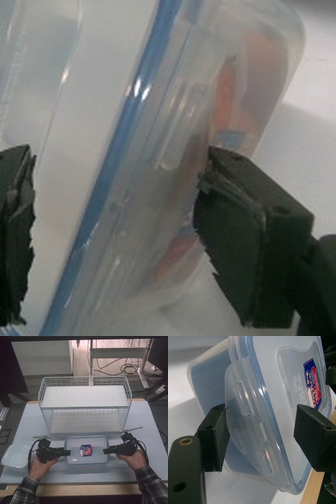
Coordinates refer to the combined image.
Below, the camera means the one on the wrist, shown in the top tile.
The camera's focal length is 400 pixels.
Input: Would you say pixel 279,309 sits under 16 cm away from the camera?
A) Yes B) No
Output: A) Yes
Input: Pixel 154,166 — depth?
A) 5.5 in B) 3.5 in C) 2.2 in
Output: B) 3.5 in
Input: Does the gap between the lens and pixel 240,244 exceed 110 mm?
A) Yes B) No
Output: B) No
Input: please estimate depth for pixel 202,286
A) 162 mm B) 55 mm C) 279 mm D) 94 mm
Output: A) 162 mm
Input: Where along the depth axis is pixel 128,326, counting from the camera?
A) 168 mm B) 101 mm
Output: A) 168 mm
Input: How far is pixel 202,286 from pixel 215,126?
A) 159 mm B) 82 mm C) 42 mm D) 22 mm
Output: B) 82 mm
